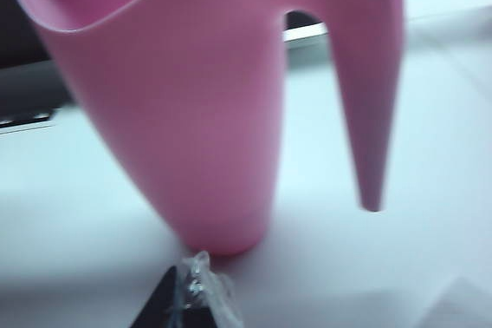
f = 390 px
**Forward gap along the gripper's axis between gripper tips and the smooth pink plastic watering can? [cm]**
9.9

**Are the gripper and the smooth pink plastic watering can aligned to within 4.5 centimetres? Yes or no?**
Yes

